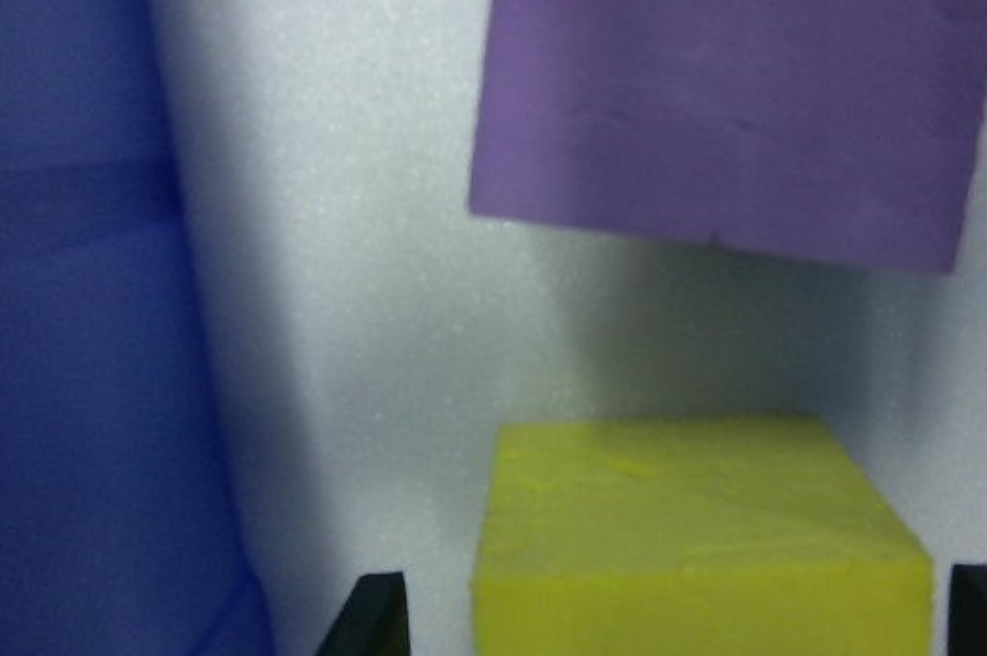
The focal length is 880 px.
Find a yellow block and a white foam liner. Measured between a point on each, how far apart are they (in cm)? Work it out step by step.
Yellow block: pixel (697, 576), depth ≈ 11.7 cm
White foam liner: pixel (331, 292), depth ≈ 16.4 cm
Offset across the image ≈ 7.3 cm
Depth offset = 16.4 - 11.7 = 4.7 cm
Straight-line distance = √(offset across the image² + depth offset²) = √(7.3² + 4.7²) = 8.7 cm
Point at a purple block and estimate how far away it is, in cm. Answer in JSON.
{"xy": [753, 27], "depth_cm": 10.2}
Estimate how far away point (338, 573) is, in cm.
17.2
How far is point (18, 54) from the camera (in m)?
0.12
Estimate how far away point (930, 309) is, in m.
0.17
